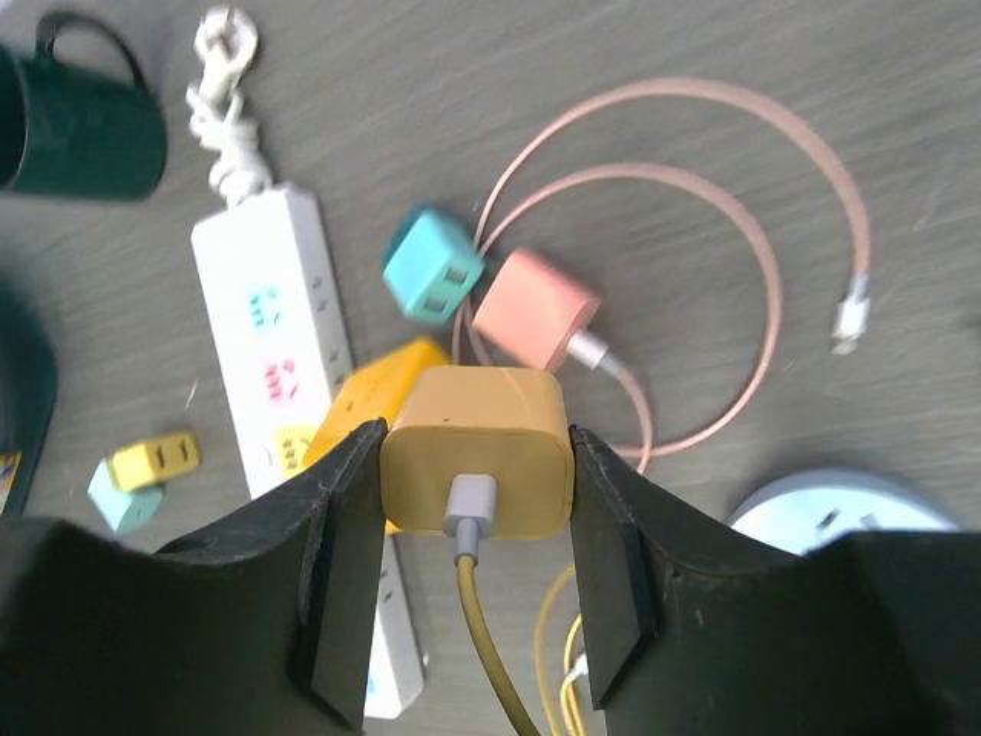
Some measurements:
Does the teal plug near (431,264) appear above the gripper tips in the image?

yes

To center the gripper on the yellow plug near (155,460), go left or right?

left

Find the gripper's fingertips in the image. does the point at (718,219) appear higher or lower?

higher

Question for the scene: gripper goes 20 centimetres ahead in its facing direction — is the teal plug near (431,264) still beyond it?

no

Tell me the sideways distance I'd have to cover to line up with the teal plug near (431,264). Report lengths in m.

left by 0.026

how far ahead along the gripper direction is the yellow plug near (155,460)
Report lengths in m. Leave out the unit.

0.122

